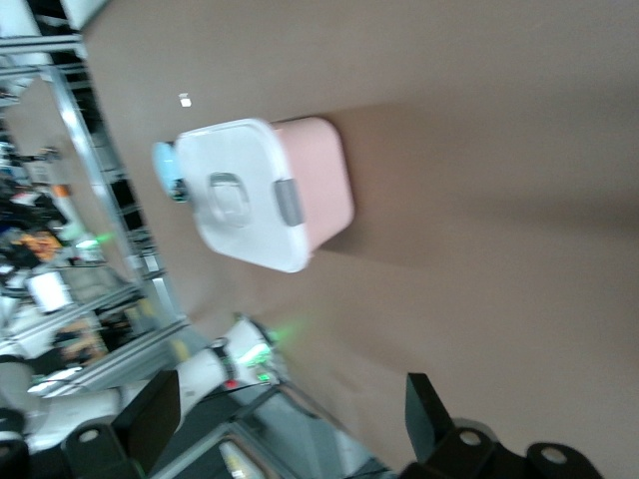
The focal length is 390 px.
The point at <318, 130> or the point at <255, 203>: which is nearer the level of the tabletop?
The point at <318, 130>

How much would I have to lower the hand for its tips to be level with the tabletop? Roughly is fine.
0.39 m

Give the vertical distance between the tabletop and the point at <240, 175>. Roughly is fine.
0.15 m

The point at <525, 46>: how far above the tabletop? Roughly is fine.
0.00 m

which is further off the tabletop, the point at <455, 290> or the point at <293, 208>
The point at <293, 208>

